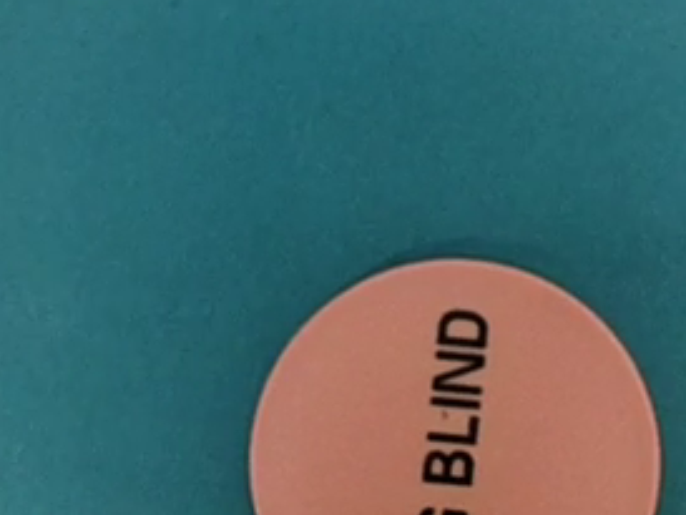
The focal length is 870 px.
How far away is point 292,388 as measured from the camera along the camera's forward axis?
0.332 ft

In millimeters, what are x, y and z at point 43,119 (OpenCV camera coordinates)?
(-42, -19, 116)

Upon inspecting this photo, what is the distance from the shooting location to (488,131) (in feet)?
0.358

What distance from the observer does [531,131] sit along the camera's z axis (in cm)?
10.9

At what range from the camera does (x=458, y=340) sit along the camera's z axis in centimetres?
10.0

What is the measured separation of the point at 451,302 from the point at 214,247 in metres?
0.031

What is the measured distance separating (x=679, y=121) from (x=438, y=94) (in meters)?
0.032

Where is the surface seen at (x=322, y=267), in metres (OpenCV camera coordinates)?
(-0.002, 0.001, 0.108)

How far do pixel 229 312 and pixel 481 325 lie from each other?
1.23 inches

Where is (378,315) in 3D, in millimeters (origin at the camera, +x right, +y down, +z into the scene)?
(4, 7, 101)

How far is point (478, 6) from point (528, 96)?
1.5 cm

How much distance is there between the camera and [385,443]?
0.098 metres

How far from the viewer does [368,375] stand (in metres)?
0.100

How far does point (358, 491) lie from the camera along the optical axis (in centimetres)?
9.8

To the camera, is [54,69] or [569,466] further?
[54,69]

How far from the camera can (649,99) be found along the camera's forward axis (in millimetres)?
108

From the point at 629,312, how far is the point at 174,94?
66 mm

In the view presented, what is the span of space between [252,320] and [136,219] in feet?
0.067

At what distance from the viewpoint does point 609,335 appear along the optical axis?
0.322 ft
